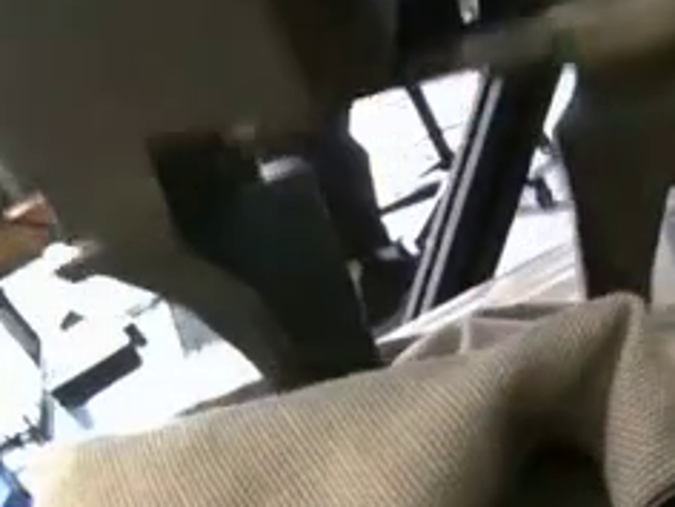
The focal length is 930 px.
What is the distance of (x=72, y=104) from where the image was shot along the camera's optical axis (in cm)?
11.6

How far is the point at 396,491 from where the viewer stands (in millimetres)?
101

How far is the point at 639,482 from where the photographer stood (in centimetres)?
8.5

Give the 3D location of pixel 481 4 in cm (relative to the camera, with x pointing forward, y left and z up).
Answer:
(15.3, -2.4, 4.0)

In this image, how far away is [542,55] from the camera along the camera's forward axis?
5.89 inches

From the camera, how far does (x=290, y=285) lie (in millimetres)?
190

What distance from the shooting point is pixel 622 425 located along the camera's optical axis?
0.09 m

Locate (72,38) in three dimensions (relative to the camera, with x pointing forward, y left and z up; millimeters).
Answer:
(108, 27, 23)

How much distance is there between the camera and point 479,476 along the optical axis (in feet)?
0.33

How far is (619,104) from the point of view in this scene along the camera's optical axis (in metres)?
0.14

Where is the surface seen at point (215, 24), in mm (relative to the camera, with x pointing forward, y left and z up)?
(107, 12, 24)

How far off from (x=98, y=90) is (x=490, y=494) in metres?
0.06

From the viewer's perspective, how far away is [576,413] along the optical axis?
0.329 ft
